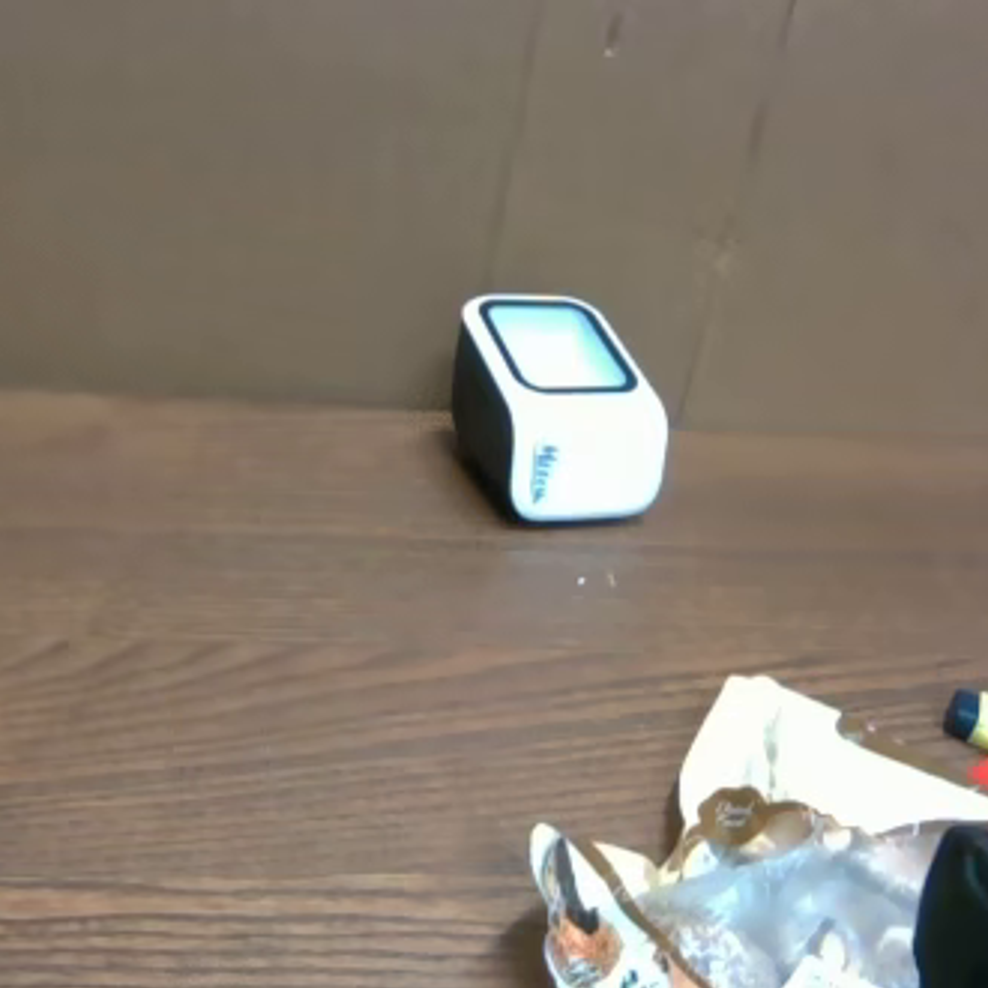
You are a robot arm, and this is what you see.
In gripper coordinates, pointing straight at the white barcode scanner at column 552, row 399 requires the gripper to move down.
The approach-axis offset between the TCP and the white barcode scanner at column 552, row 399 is 40.3 cm.
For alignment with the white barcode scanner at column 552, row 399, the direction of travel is right.
